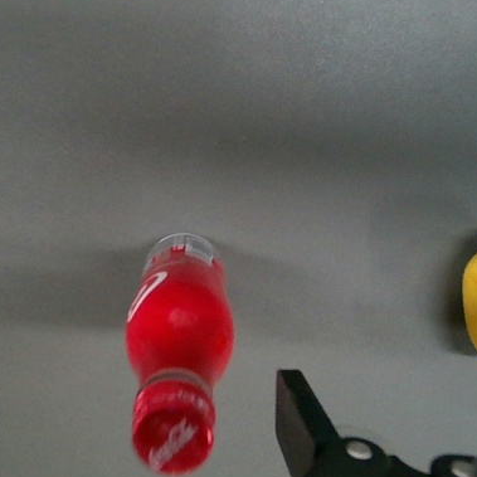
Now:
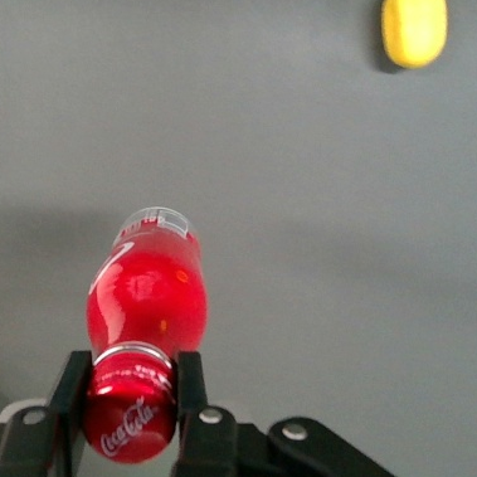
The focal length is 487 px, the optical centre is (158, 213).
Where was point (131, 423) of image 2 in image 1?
moved
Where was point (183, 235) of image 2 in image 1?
moved
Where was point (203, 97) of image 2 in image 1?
hidden
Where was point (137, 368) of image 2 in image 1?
moved
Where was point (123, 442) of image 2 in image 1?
moved
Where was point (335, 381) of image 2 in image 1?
out of view
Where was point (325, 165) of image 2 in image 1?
hidden
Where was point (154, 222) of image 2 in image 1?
moved
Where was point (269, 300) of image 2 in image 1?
out of view
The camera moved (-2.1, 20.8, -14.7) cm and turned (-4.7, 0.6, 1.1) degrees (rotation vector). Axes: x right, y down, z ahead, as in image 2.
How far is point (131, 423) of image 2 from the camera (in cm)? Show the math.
Same point in image 1: it moved, so can't triangulate
Estimated depth ≈ 12.7 cm
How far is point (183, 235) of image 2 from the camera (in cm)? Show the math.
Same point in image 1: it moved, so can't triangulate
Estimated depth ≈ 24.8 cm
